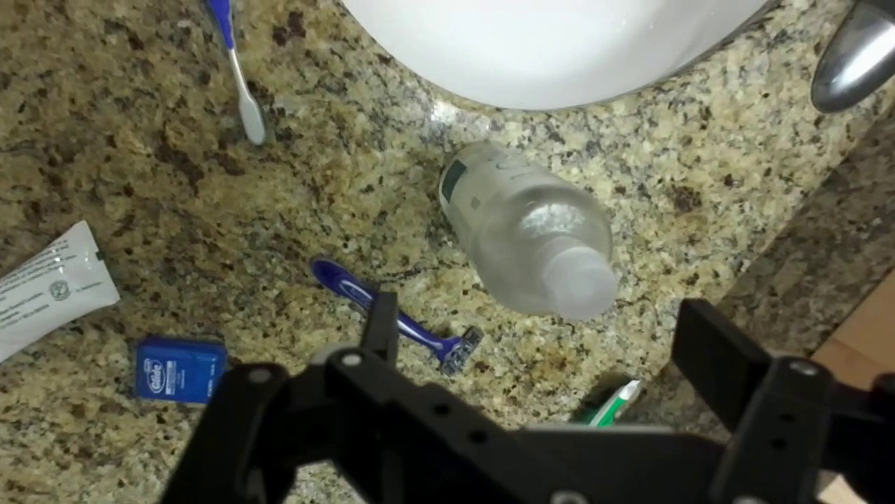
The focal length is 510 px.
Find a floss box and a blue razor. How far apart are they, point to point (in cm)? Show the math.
Floss box: pixel (180, 370), depth ≈ 32.0 cm
Blue razor: pixel (415, 332), depth ≈ 33.2 cm
Gap in the image plane ≈ 14.7 cm
Depth gap = 33.2 - 32.0 = 1.2 cm
Straight-line distance = √(gap in the image plane² + depth gap²) = √(14.7² + 1.2²) = 14.7 cm
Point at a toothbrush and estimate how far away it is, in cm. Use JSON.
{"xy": [241, 91], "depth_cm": 27.0}
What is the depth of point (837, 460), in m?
0.113
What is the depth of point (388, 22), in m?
0.286
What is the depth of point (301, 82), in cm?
28.8
